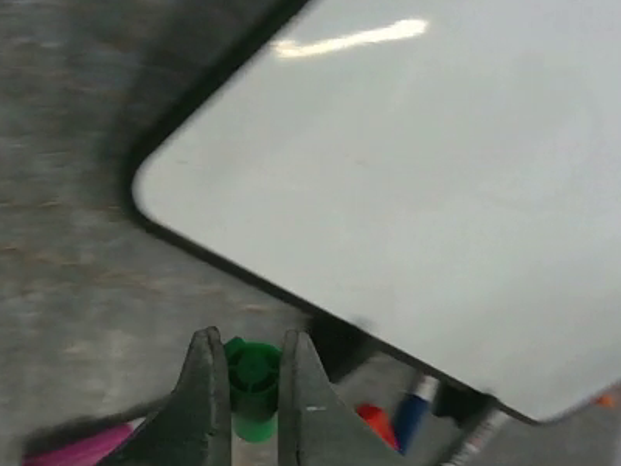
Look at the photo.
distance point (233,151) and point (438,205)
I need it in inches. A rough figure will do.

4 inches

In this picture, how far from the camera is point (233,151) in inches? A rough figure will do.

8 inches

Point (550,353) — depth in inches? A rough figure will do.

16 inches

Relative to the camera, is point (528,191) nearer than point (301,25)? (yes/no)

no

